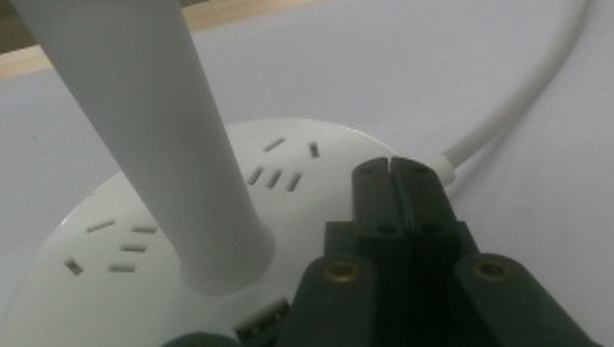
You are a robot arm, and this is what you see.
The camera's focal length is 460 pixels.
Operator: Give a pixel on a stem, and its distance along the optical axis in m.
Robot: [122, 84], 0.08 m
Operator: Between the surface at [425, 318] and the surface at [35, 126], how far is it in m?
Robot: 0.23
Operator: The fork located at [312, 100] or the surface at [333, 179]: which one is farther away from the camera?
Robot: Not in this picture
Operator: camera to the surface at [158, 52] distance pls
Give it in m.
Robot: 0.08
